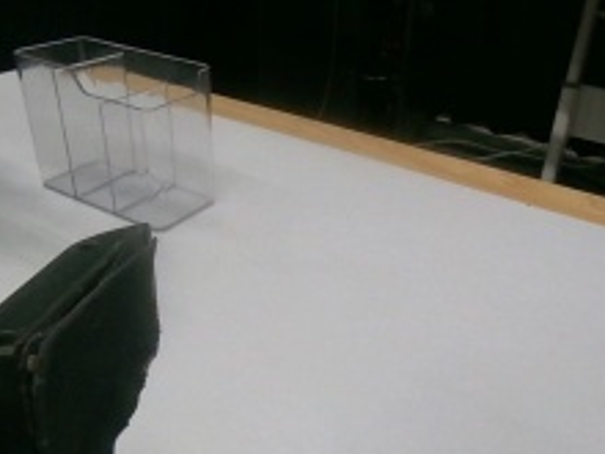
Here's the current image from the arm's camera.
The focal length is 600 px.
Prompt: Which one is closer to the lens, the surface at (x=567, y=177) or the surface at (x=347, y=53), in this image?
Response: That's the surface at (x=347, y=53).

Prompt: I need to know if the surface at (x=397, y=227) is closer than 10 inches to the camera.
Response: nope

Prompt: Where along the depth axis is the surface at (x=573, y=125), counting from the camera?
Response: It's 65.1 inches away.

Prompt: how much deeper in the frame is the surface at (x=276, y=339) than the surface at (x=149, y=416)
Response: My estimate is 1.8 inches.

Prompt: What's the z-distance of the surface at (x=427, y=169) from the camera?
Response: Estimated at 22.0 inches.

